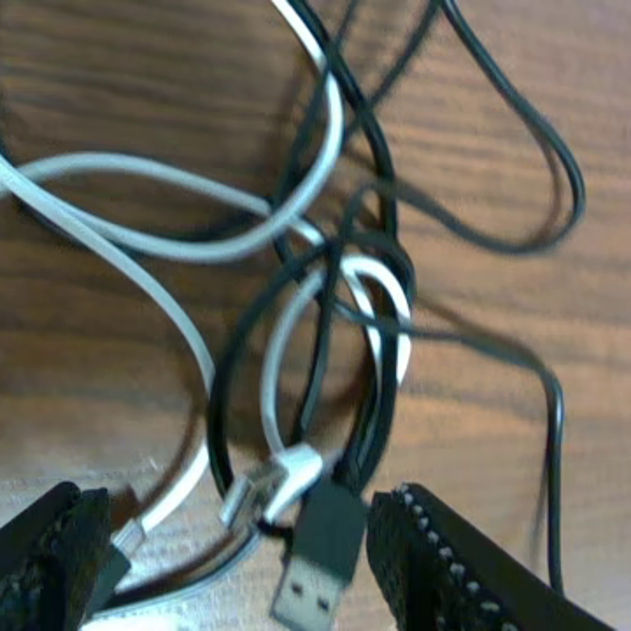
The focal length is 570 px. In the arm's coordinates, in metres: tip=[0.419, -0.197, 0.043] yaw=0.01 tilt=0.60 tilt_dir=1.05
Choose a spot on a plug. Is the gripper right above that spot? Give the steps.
Plug: at (319, 563)
Where the gripper would land: (170, 459)
Error right in the image ≈ 0.024 m
Error up in the image ≈ -0.016 m
Image right, in the arm's axes = (cos(yaw), sin(yaw)) = (cos(0.01), sin(0.01)) = (1.000, 0.010)
Image up, in the arm's axes = (-sin(yaw), cos(yaw)) = (-0.010, 1.000)
Move = error right × image right + error up × image up = 0.024 × (1.000, 0.010) + (-0.016) × (-0.010, 1.000) = (0.024, -0.016) m
Target = tip + move = (0.419, -0.197) + (0.024, -0.016) = (0.443, -0.213) m
Distance to move = √(0.024² + (-0.016)²) = 0.029 m
Lined up (within 0.02 m)? 0.029 ≥ 0.02, so no
